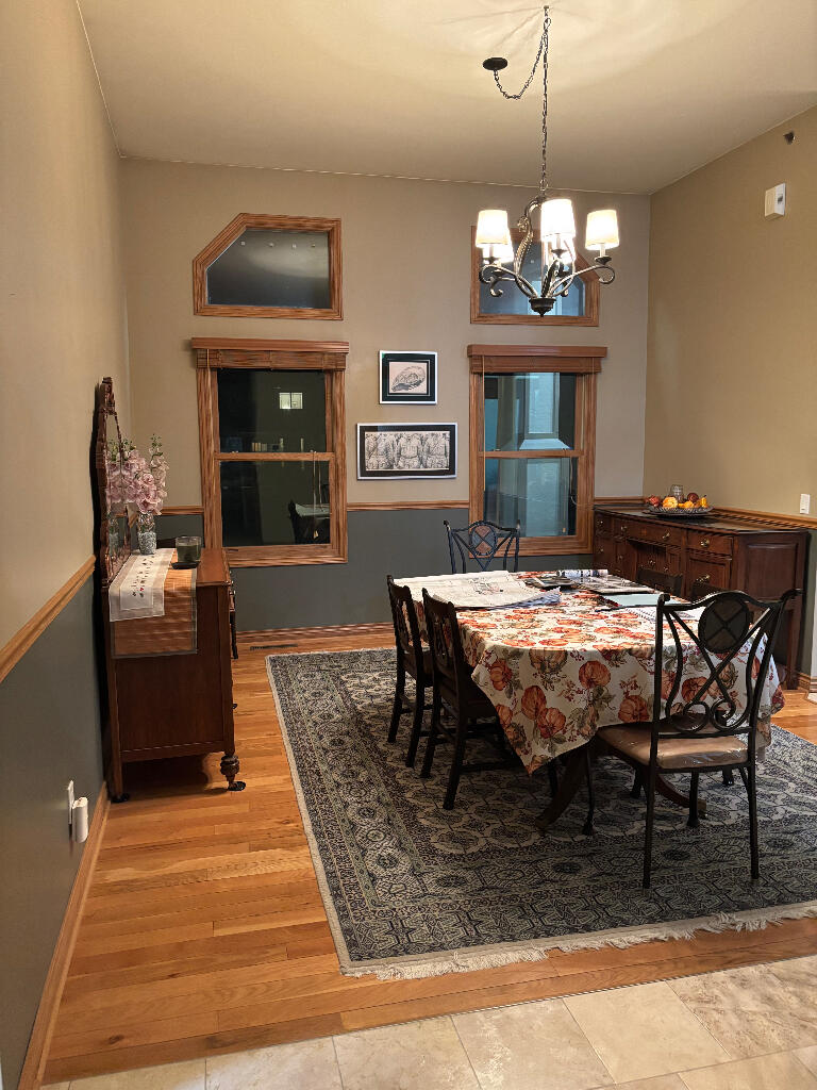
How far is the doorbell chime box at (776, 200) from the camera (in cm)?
507.6
